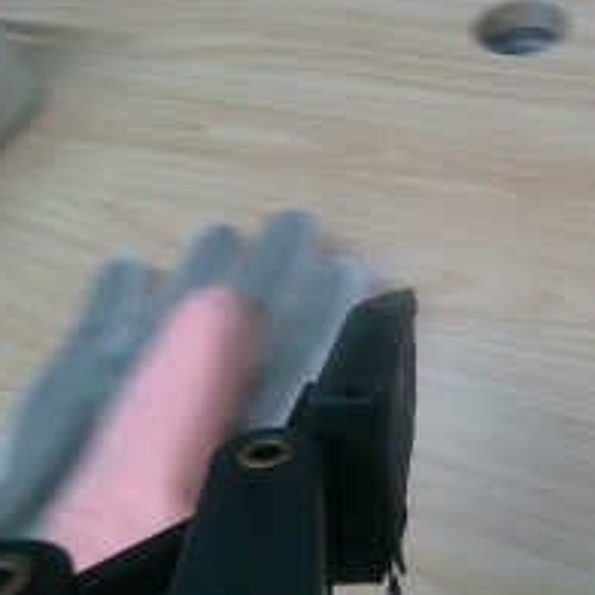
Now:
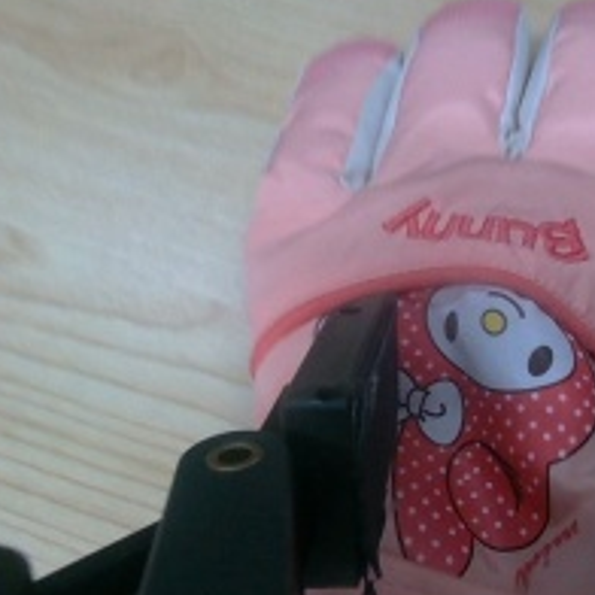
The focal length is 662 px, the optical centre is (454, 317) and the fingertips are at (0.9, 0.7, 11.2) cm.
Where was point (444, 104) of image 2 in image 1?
out of view
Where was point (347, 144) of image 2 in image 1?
out of view
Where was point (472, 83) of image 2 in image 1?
out of view
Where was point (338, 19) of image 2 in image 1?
out of view
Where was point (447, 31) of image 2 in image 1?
out of view
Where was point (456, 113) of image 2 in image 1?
out of view
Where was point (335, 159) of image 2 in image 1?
out of view
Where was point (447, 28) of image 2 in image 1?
out of view
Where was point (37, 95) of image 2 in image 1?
[528, 214]
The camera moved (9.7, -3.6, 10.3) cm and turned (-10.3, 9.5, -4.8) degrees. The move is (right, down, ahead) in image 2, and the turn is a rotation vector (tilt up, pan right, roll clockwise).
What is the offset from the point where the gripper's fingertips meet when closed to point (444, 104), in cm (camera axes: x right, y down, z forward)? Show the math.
Same point in image 1: out of view, so can't triangulate
Estimated depth: about 12.7 cm
Right of the camera = (x - centre x) * depth / focal length = (444 - 454) * 12.7 / 662 = -0.2 cm
Down from the camera = (y - centre y) * depth / focal length = (104 - 317) * 12.7 / 662 = -4.1 cm
From the fingertips = (right, down, depth) - fingertips = (-0.2, -4.1, 12.7) - (0.9, 0.7, 11.2) = (-1.1, -4.8, 1.5) cm
If I closed now, would that point be between the fingertips? no
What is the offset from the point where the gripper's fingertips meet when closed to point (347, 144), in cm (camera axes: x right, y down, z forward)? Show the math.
Same point in image 1: out of view, so can't triangulate
Estimated depth: about 13.0 cm
Right of the camera = (x - centre x) * depth / focal length = (347 - 454) * 13.0 / 662 = -2.1 cm
Down from the camera = (y - centre y) * depth / focal length = (144 - 317) * 13.0 / 662 = -3.4 cm
From the fingertips = (right, down, depth) - fingertips = (-2.1, -3.4, 13.0) - (0.9, 0.7, 11.2) = (-3.0, -4.1, 1.8) cm
If I closed now, would that point be between the fingertips? no
